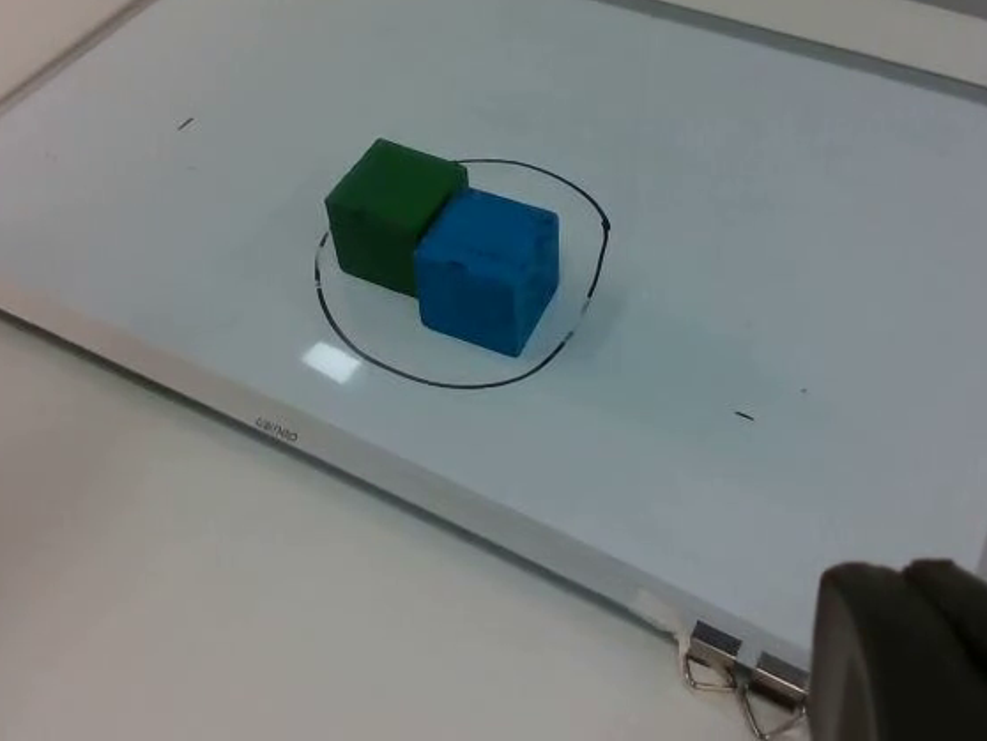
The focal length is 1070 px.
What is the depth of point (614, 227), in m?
0.548
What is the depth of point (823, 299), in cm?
51.0
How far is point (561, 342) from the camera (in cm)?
49.8
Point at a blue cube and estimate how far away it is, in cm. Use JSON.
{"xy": [487, 262], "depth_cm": 46.2}
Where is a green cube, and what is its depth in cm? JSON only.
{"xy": [397, 191], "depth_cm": 49.6}
